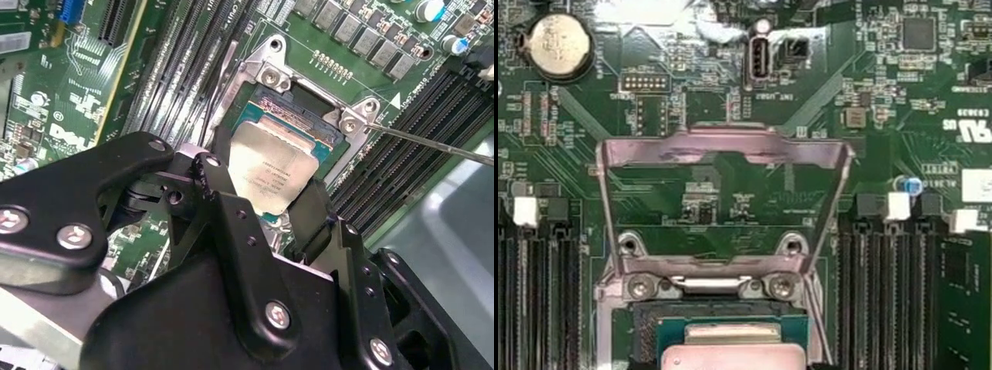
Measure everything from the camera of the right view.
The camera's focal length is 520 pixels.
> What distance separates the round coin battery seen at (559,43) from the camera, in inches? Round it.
About 6 in.
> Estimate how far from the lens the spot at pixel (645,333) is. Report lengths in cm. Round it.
About 16 cm.
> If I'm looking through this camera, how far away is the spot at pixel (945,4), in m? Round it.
About 0.19 m.
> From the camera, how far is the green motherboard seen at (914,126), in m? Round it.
About 0.19 m.
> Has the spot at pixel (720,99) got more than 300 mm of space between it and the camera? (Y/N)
N.
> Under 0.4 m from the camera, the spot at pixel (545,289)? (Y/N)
Y.
